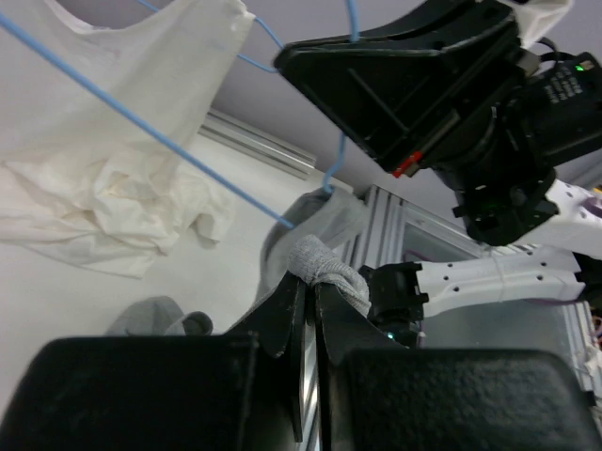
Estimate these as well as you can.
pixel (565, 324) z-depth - 777 mm
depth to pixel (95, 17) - 669 mm
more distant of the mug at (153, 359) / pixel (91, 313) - Mug not visible
